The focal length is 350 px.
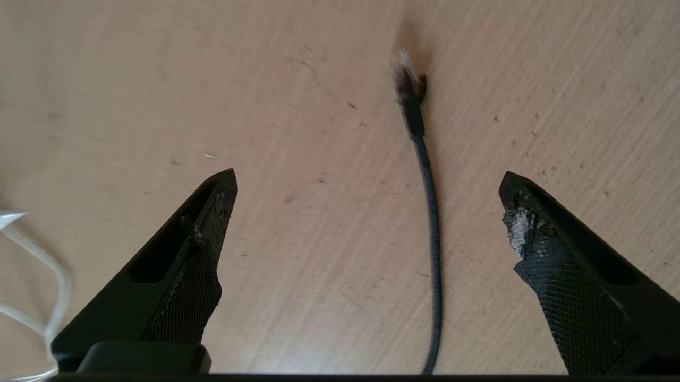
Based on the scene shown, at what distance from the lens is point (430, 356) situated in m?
0.210

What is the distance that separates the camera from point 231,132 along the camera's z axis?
18.5 cm

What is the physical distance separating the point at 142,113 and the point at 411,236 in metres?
0.163

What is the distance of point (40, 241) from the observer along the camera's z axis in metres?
0.223

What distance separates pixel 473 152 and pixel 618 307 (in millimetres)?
116

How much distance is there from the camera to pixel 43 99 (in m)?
0.196

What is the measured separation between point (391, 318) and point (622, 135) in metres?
0.154

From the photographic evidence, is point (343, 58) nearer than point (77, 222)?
Yes

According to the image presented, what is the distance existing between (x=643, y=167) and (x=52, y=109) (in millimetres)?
319

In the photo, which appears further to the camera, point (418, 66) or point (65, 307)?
point (65, 307)

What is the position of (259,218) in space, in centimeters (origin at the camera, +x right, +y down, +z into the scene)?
(-4.6, 1.3, 19.7)

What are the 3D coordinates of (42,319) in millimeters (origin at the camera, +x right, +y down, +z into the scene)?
(-207, 86, 239)

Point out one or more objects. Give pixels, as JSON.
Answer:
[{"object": "ethernet cable", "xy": [432, 212]}]

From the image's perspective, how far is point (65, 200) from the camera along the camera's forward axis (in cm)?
21.2

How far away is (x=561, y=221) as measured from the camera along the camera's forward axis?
9.1cm

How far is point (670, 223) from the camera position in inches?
6.93

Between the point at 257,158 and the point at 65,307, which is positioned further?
the point at 65,307

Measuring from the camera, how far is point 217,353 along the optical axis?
0.230 metres
